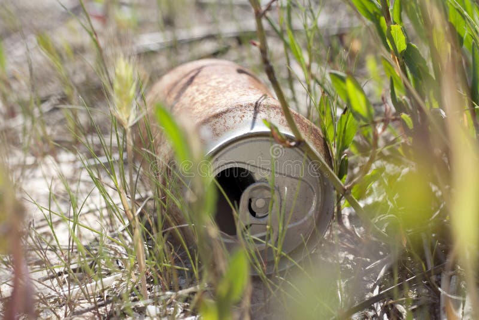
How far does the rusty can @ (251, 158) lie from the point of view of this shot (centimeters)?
33.1
